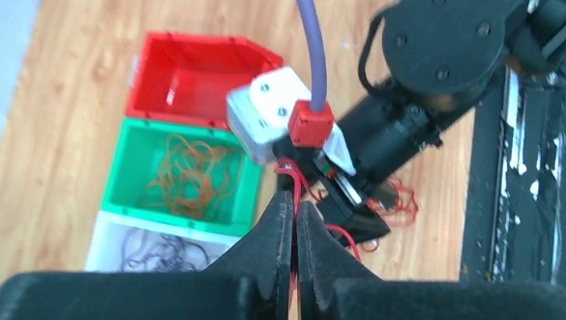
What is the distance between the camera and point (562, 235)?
The camera is 47.2 cm from point (562, 235).
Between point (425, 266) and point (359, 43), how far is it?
Around 30.5 cm, point to point.
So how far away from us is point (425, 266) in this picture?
Point (425, 266) sits about 50.1 cm away.
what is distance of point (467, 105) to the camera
Looks like 23.9 cm.
